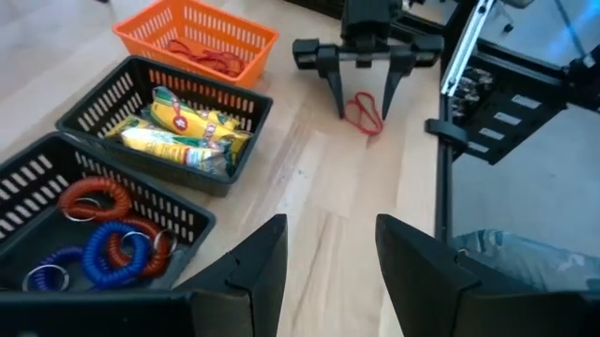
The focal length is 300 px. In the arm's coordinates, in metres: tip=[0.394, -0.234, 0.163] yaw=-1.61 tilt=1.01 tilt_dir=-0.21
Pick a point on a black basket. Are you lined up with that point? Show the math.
Black basket: at (119, 96)
Where the gripper would land, going straight down: (263, 316)
Gap right in the picture ≈ -0.161 m
Gap up in the picture ≈ 0.188 m
Picture right, in the arm's axes = (cos(yaw), sin(yaw)) = (cos(-1.61), sin(-1.61)) = (-0.039, -0.999)
Picture up, in the arm's axes = (-sin(yaw), cos(yaw)) = (0.999, -0.039)
Move = gap right × picture right + gap up × picture up = -0.161 × (-0.039, -0.999) + 0.188 × (0.999, -0.039) = (0.194, 0.154) m
New position = tip + move = (0.394, -0.234) + (0.194, 0.154) = (0.588, -0.080) m
Distance to move = √(0.194² + 0.154²) = 0.248 m
Lined up (within 0.02 m)? 0.248 ≥ 0.02, so no
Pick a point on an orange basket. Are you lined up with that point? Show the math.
Orange basket: at (211, 32)
Where the gripper would land, going straight down: (263, 316)
Gap right in the picture ≈ -0.098 m
Gap up in the picture ≈ 0.336 m
Picture right, in the arm's axes = (cos(yaw), sin(yaw)) = (cos(-1.61), sin(-1.61)) = (-0.039, -0.999)
Picture up, in the arm's axes = (-sin(yaw), cos(yaw)) = (0.999, -0.039)
Move = gap right × picture right + gap up × picture up = -0.098 × (-0.039, -0.999) + 0.336 × (0.999, -0.039) = (0.339, 0.085) m
New position = tip + move = (0.394, -0.234) + (0.339, 0.085) = (0.733, -0.149) m
Distance to move = √(0.339² + 0.085²) = 0.349 m
Lined up (within 0.02 m)? 0.349 ≥ 0.02, so no
